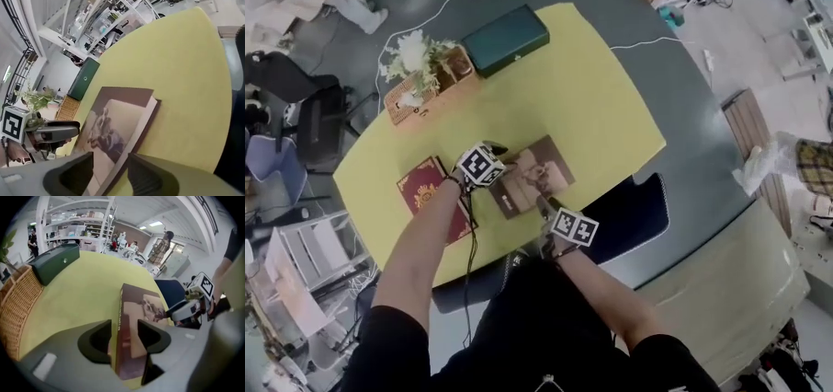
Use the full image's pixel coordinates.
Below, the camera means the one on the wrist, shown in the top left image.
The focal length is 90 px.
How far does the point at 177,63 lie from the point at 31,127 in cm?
32.9

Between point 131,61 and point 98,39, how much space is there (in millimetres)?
1868

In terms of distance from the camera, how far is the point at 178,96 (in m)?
0.116

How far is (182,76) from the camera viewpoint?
0.408 feet

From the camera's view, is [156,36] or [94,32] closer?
[156,36]

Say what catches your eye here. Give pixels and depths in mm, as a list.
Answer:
- brown book [115,122]: 145 mm

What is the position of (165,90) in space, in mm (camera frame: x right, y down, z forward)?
(70, -13, 136)

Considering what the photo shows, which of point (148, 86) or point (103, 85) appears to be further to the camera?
point (103, 85)

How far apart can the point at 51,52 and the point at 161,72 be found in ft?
20.270

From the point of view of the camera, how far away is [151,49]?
215 millimetres

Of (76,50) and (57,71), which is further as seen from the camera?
(57,71)

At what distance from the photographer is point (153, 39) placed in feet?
0.750

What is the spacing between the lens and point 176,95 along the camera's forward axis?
0.118 meters

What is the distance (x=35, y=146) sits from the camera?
126 mm

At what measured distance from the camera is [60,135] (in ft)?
0.468

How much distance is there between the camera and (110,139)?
13.1 centimetres

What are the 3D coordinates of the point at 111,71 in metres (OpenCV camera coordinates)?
(-0.039, -0.102, 0.320)

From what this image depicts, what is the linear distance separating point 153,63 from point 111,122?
15.2 centimetres
